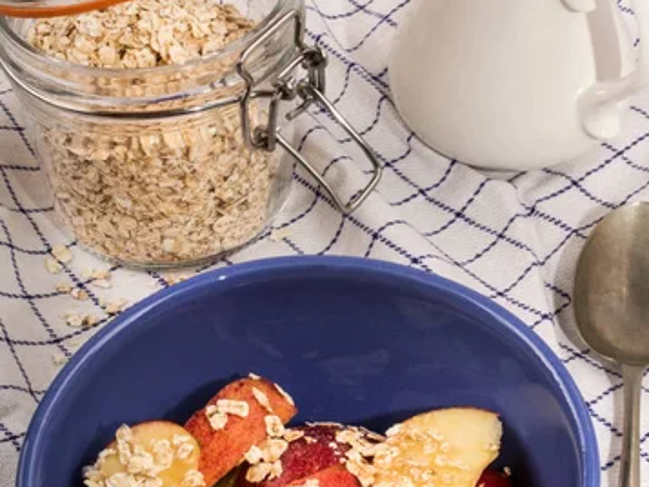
i need the depth for the blue ceramic bowl seen at (328, 378)
[centimetres]
59.3
